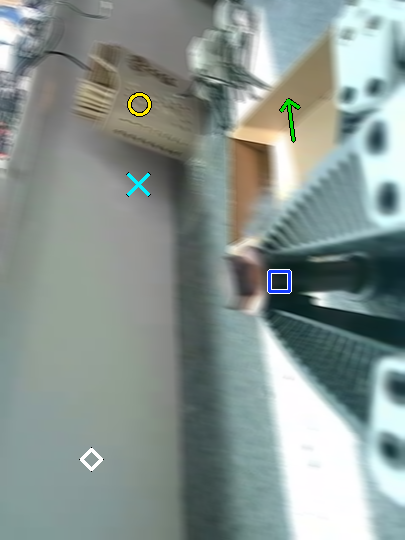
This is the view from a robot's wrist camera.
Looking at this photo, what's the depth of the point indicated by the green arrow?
38.2 centimeters.
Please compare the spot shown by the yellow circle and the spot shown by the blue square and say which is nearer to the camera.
The spot shown by the blue square.
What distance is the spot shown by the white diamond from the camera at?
41.1 centimeters.
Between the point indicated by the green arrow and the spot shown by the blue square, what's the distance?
32.0 centimeters.
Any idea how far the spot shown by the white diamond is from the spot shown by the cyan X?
40.4 centimeters.
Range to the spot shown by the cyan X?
62.2 centimeters.
